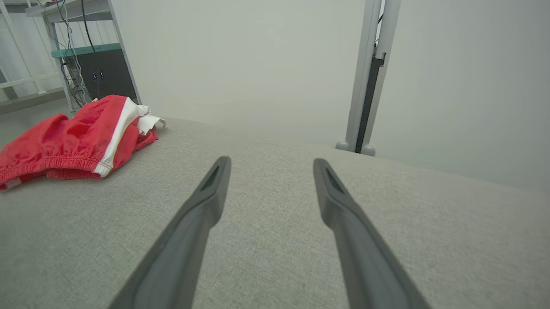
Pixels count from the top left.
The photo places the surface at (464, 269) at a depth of 6.8 in.
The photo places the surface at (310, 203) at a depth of 9.8 in.
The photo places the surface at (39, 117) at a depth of 66.9 in.
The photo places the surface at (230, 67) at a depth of 28.5 in.
